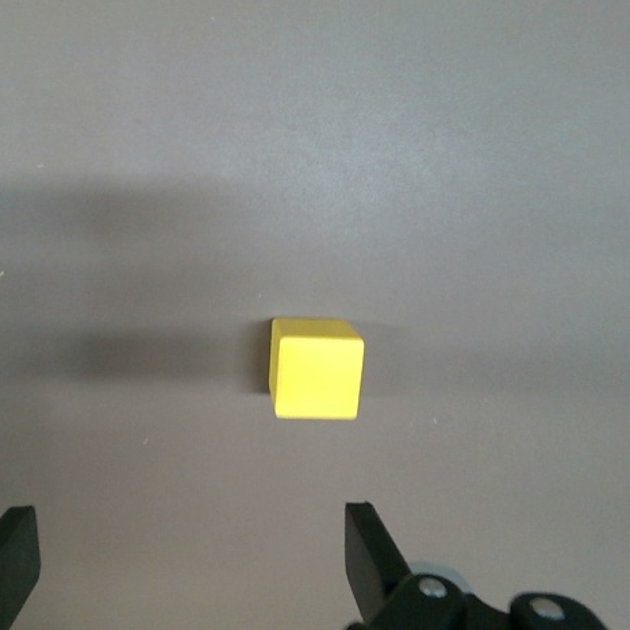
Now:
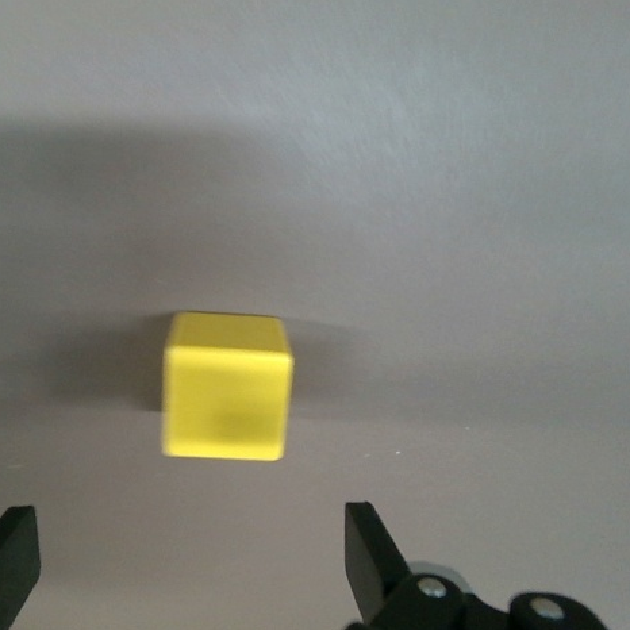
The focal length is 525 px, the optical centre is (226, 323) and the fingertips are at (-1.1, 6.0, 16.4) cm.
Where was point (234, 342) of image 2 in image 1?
[323, 334]
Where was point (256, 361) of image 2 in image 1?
[341, 345]
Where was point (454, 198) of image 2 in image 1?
[468, 231]
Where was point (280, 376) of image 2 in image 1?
[359, 355]
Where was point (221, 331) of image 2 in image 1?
[310, 328]
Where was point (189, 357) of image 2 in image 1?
[293, 343]
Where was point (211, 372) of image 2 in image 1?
[309, 353]
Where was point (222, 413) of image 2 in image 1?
[316, 383]
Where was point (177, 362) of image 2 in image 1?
[284, 347]
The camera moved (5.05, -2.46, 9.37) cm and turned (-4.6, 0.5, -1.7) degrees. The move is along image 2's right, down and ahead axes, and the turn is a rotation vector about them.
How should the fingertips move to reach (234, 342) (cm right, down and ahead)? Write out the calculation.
Same point in image 1: (323, 334)
Lens distortion: small
Corrected for the turn = (323, 334) rotated by (4.6, -0.5, 1.7) degrees = (319, 295)
Parallax in x = 319 − 234 = 85 px
Pixels from centre = 319 − 226 = 93 px
Depth = (focal length × move right − pixels from centre × move ahead) / parallax = (525 × 5.05 − 93 × 9.37) / 85 = (2651.25 − 871.41) / 85 = 1779.84 / 85 = 20.9 cm
Right of the camera = (x − centre x) × depth / focal length = (234 − 226) × 20.9 / 525 = 0.3 cm
Down from the camera = (y − centre y) × depth / focal length = (342 − 323) × 20.9 / 525 = 0.8 cm
From the fingertips = (right, down, depth) − fingertips = (0.3, 0.8, 20.9) − (-1.1, 6.0, 16.4) = (1.4, -5.2, 4.5) cm
If I closed now, would that point be between the fingertips? no
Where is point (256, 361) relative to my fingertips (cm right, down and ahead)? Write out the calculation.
Same point in image 1: (341, 345)
Lens distortion: small
Corrected for the turn = (341, 345) rotated by (4.6, -0.5, 1.7) degrees = (336, 306)
Parallax in x = 336 − 256 = 80 px
Pixels from centre = 336 − 226 = 110 px
Depth = (focal length × move right − pixels from centre × move ahead) / parallax = (525 × 5.05 − 110 × 9.37) / 80 = (2651.25 − 1030.7) / 80 = 1620.55 / 80 = 20.3 cm
Right of the camera = (x − centre x) × depth / focal length = (256 − 226) × 20.3 / 525 = 1.2 cm
Down from the camera = (y − centre y) × depth / focal length = (361 − 323) × 20.3 / 525 = 1.5 cm
From the fingertips = (right, down, depth) − fingertips = (1.2, 1.5, 20.3) − (-1.1, 6.0, 16.4) = (2.3, -4.5, 3.9) cm
If I closed now, would that point be between the fingertips? no
